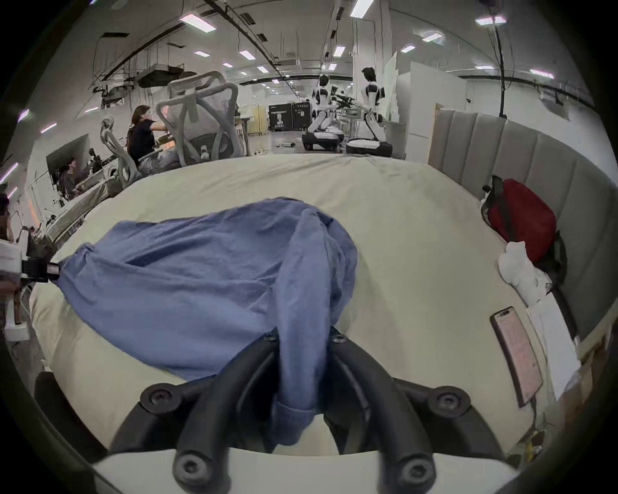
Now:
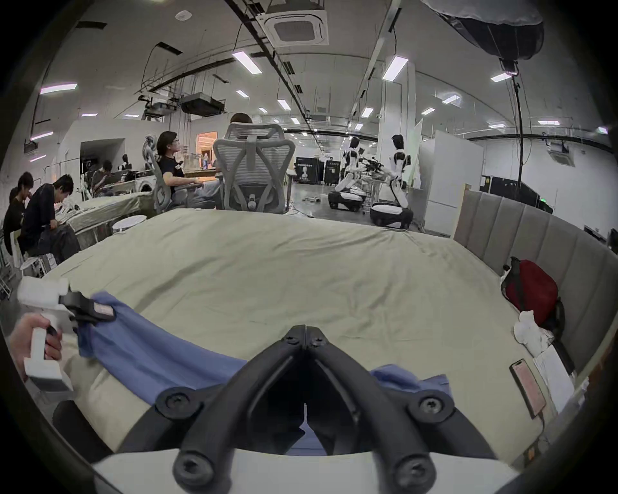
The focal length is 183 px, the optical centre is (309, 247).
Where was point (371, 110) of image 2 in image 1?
[343, 49]
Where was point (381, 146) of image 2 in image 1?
[356, 84]
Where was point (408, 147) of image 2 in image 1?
[381, 80]
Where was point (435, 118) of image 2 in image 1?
[417, 57]
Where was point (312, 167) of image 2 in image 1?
[286, 113]
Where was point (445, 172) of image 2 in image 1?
[425, 105]
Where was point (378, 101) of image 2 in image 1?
[349, 39]
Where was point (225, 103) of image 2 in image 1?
[184, 67]
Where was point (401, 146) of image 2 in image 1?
[373, 78]
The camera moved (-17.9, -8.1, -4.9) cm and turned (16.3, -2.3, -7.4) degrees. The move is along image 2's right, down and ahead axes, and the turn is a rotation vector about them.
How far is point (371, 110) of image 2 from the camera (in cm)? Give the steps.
Same point in image 1: (343, 49)
Lens distortion: too large to triangulate
Depth by eye ≈ 510.8 cm
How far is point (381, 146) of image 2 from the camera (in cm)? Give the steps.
Same point in image 1: (356, 84)
Lens distortion: too large to triangulate
Depth by eye ≈ 479.9 cm
